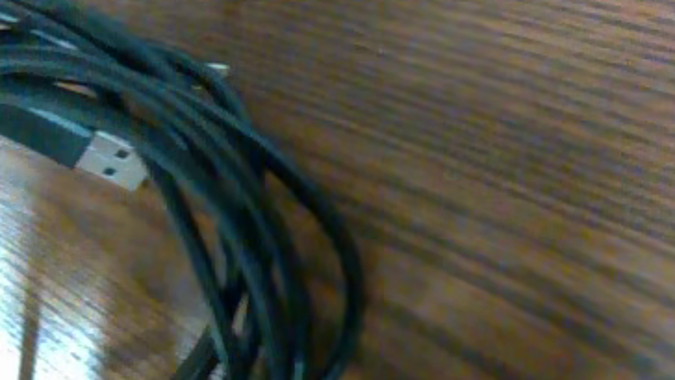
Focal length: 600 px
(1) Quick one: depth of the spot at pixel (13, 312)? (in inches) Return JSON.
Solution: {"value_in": 5.0}
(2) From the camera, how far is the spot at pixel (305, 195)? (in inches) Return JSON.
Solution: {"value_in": 4.0}
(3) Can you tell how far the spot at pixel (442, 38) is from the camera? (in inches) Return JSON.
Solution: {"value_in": 4.0}
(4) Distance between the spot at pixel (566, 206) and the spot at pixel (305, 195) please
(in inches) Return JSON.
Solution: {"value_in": 1.6}
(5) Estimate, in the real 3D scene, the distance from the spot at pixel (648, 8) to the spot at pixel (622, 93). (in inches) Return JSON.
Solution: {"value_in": 0.5}
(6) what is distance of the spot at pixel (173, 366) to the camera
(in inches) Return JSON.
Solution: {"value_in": 4.4}
